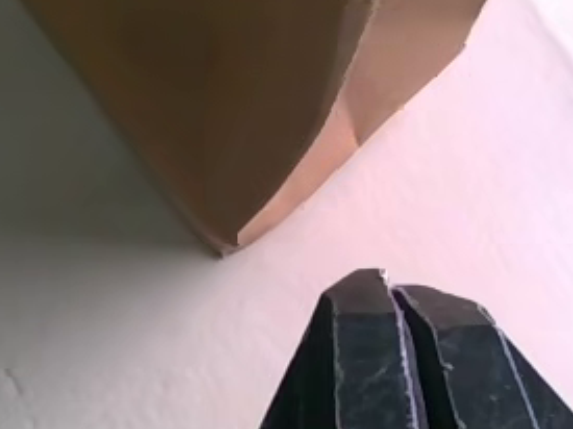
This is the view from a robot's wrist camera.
Operator: Is the spot at 515,157 or is the spot at 101,288 the farther one from the camera? Answer in a sentence.
Robot: Of the pair the spot at 515,157 and the spot at 101,288, the one farther out is the spot at 515,157.
Operator: Is the spot at 319,313 or is the spot at 169,232 the farther one from the camera? Answer in a sentence.
Robot: Of the pair the spot at 319,313 and the spot at 169,232, the one farther out is the spot at 169,232.
Operator: Is the spot at 390,419 or is the spot at 261,209 the farther one from the camera? Answer in a sentence.
Robot: Of the pair the spot at 390,419 and the spot at 261,209, the one farther out is the spot at 261,209.
Operator: Say the depth of the spot at 209,203. I need it in cm. A rough figure will do. Answer in a sentence.
Robot: The range from the camera to the spot at 209,203 is 22cm.
Operator: Please determine how far apart the spot at 390,419 and the spot at 515,157 are. I need it in cm. A rough figure will do. Answer in a sentence.
Robot: distance from the spot at 390,419 to the spot at 515,157 is roughly 21cm
Operator: Please compute the straight-line distance between the spot at 169,232 and the spot at 261,209. I need it in cm. A rough figure will do. Answer in a sentence.
Robot: A string stretched from the spot at 169,232 to the spot at 261,209 would measure 4cm.
